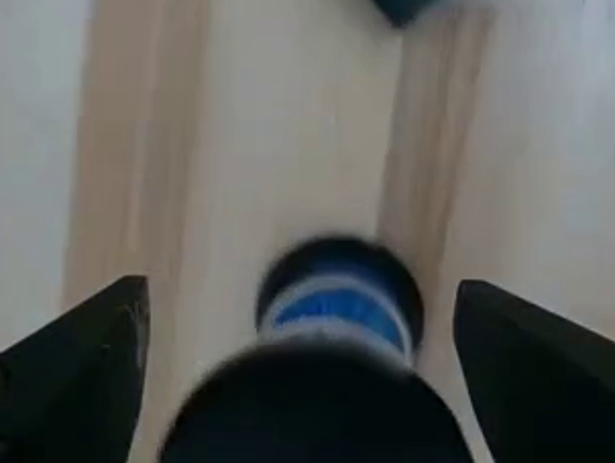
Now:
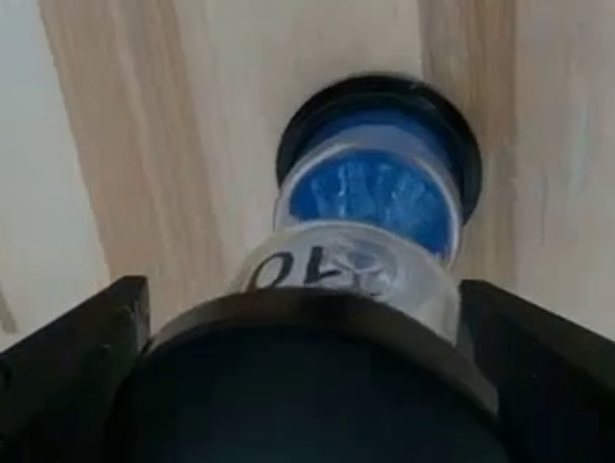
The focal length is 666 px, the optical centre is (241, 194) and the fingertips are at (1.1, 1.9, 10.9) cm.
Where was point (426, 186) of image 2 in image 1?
[388, 322]
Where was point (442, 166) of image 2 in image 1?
[399, 310]
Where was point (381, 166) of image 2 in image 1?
[356, 303]
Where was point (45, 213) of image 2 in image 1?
[17, 293]
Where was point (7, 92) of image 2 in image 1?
[23, 188]
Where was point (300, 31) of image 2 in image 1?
[288, 196]
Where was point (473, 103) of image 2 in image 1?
[416, 270]
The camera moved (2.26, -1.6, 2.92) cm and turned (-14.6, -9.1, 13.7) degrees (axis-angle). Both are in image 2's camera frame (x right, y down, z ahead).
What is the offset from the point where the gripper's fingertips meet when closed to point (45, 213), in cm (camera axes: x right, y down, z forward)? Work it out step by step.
Match in image 1: (17, 293)
Lens distortion: small
Without the rotation = (17, 293) rotated by (14.6, 9.1, -13.7) degrees = (140, 159)
Disparity in x = 140 - 45 = 95 px
Pixels from centre = 140 - 241 = -101 px
Depth = (focal length · move right - pixels from centre · move ahead) / disparity = (666 · 2.26 - (-101) · 2.92) / 95 = (1505.16 - (-294.92)) / 95 = 1800.08 / 95 = 18.9 cm
Right of the camera = (x - centre x) · depth / focal length = (45 - 241) · 18.9 / 666 = -5.6 cm
Down from the camera = (y - centre y) · depth / focal length = (213 - 194) · 18.9 / 666 = 0.5 cm
From the fingertips = (right, down, depth) - fingertips = (-5.6, 0.5, 18.9) - (1.1, 1.9, 10.9) = (-6.7, -1.4, 8.0) cm
Is that point where the fingertips would close? no
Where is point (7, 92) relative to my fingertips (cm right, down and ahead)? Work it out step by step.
Match in image 1: (23, 188)
Lens distortion: small
Without the rotation = (23, 188) rotated by (14.6, 9.1, -13.7) degrees = (115, 59)
Disparity in x = 115 - 7 = 108 px
Pixels from centre = 115 - 241 = -126 px
Depth = (focal length · move right - pixels from centre · move ahead) / disparity = (666 · 2.26 - (-126) · 2.92) / 108 = (1505.16 - (-367.92)) / 108 = 1873.08 / 108 = 17.3 cm
Right of the camera = (x - centre x) · depth / focal length = (7 - 241) · 17.3 / 666 = -6.1 cm
Down from the camera = (y - centre y) · depth / focal length = (92 - 194) · 17.3 / 666 = -2.6 cm
From the fingertips = (right, down, depth) - fingertips = (-6.1, -2.6, 17.3) - (1.1, 1.9, 10.9) = (-7.2, -4.5, 6.4) cm
Is that point where the fingertips would close? no
